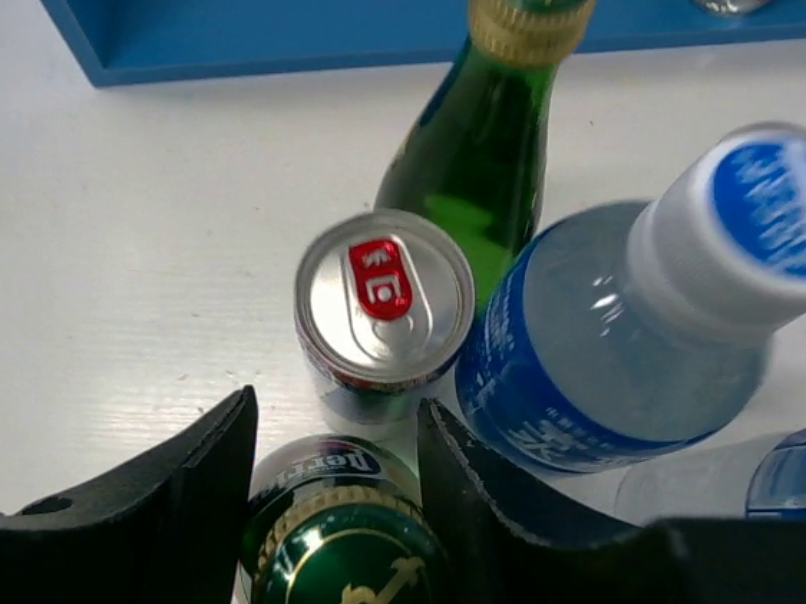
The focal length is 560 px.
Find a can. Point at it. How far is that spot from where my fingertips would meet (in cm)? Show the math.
Where the fingertips would meet: at (339, 409), depth ≈ 14.9 cm
Can: at (385, 291), depth ≈ 15.8 cm
Forward = object depth − fingertip depth = 15.8 − 14.9 = 0.9 cm
Right of the fingertips ≈ 1.2 cm
Down from the fingertips ≈ -3.2 cm
Distance = √(forward² + right² + down²) = √(0.9² + 1.2² + (-3.2)²) = 3.5 cm
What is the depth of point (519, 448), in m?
0.16
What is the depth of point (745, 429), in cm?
28.3
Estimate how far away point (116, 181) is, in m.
0.32
